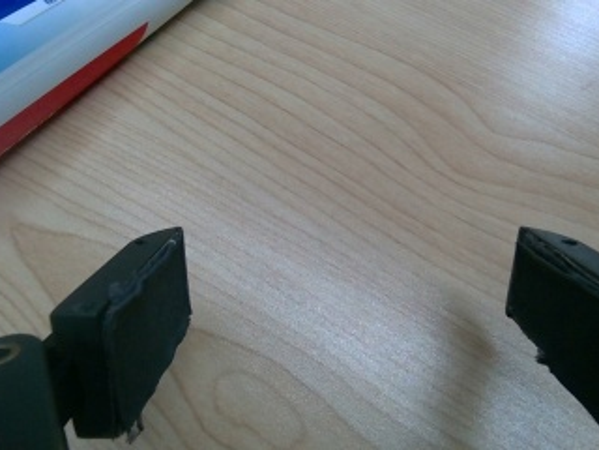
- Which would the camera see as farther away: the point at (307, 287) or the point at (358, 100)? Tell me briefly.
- That would be the point at (358, 100).
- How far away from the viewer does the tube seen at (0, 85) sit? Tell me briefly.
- Depth: 120 mm.
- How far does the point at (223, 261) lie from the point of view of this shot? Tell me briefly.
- The depth is 120 mm.
